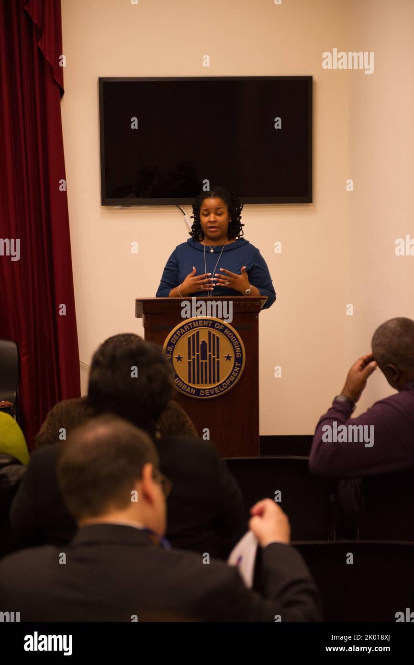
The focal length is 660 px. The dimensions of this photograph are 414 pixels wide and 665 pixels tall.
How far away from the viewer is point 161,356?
1.63 meters

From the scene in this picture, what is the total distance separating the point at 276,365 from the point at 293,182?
141 cm

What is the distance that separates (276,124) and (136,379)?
3.96 metres

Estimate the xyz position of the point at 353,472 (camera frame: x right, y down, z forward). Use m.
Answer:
(0.41, 0.39, 1.85)

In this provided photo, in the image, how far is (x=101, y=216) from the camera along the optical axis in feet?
16.7

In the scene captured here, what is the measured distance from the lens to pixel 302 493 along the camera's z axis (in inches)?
82.2

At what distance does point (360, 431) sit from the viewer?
1.85 metres

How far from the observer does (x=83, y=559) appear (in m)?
0.99

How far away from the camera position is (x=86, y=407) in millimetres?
1756

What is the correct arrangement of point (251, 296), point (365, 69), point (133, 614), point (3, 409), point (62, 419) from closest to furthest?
point (133, 614) < point (62, 419) < point (251, 296) < point (3, 409) < point (365, 69)

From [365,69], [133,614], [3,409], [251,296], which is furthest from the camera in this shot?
[365,69]

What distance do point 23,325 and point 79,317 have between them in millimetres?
431

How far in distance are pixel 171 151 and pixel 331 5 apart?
1.65 metres

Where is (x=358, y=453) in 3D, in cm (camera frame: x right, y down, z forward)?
(42, 33, 183)

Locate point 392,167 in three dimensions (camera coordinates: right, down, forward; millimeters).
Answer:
(1171, -1046, 4203)

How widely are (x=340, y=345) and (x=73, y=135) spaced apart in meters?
2.61

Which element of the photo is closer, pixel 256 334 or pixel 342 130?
pixel 256 334

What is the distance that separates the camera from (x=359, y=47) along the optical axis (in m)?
4.81

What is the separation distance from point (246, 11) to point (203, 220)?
2175mm

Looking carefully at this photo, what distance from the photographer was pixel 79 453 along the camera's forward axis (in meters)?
1.04

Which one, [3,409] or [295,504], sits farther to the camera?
[3,409]

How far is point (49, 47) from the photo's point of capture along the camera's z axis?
4805mm
